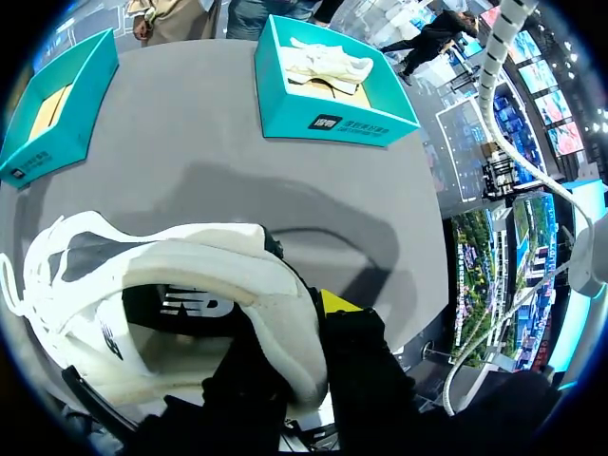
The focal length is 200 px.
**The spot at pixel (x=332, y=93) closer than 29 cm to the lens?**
No

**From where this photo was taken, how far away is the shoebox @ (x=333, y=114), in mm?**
The camera is 341 mm from the shoebox @ (x=333, y=114).

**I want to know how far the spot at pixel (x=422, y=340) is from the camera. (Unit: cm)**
I'd estimate 163.3 cm.

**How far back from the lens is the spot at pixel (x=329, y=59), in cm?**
Its depth is about 37.3 cm.

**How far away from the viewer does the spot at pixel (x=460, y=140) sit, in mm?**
It's roughly 3141 mm from the lens.

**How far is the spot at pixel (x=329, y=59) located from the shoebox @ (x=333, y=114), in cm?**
It comes to 19.2 cm.

